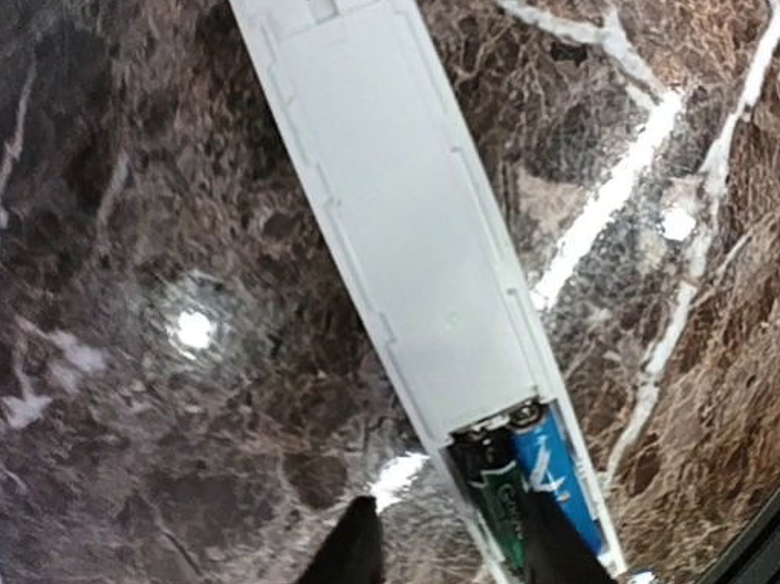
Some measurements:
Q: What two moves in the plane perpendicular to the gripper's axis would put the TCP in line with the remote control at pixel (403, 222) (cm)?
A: 0.9 centimetres left, 5.4 centimetres up
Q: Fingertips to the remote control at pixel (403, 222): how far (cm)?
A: 5.8 centimetres
